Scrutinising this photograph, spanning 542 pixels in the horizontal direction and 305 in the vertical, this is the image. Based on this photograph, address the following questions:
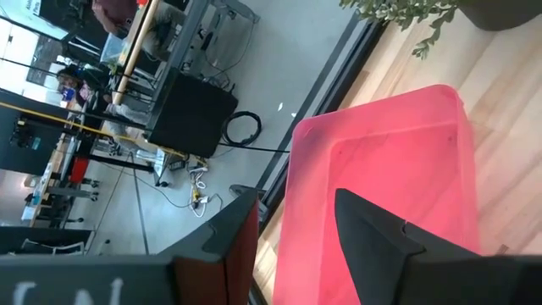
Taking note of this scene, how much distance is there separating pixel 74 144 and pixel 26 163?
0.356 metres

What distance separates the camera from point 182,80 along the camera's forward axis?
208.5 cm

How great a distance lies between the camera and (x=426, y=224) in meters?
0.274

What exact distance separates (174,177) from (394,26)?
2.829 m

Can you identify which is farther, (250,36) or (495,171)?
(250,36)

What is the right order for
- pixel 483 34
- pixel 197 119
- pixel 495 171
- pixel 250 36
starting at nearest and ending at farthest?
pixel 495 171 < pixel 483 34 < pixel 197 119 < pixel 250 36

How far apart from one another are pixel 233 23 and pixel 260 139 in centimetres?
149.0

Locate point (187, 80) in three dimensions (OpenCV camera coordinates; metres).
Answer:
(-0.658, -0.573, 2.099)

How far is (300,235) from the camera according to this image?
1.156 ft

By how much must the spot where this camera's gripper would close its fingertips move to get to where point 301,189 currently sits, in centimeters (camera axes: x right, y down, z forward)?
(2.7, 2.6, 25.1)

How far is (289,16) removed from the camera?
6.863 ft

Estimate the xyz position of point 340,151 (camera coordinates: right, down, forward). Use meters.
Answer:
(0.091, -0.005, 0.376)

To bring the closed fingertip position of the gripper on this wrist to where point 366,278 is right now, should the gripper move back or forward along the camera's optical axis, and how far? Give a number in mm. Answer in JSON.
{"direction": "back", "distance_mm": 31}

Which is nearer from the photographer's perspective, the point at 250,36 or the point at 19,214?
the point at 250,36

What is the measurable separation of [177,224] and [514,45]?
2.693 meters

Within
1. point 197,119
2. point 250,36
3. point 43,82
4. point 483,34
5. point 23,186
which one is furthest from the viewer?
point 23,186

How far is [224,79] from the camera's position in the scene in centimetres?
258.7

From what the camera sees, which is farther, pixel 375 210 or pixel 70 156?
pixel 70 156

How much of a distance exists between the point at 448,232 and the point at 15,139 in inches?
113.34

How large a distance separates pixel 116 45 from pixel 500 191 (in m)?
3.012

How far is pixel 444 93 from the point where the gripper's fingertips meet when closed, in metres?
0.197

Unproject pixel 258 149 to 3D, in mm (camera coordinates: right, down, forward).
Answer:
(-103, -37, 1935)

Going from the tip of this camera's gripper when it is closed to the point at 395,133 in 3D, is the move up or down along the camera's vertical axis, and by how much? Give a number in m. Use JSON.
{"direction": "up", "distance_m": 0.044}

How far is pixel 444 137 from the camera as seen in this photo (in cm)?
28.2

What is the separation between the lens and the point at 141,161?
10.602 feet

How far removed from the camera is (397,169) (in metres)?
0.311

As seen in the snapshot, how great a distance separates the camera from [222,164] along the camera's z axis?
7.362 feet
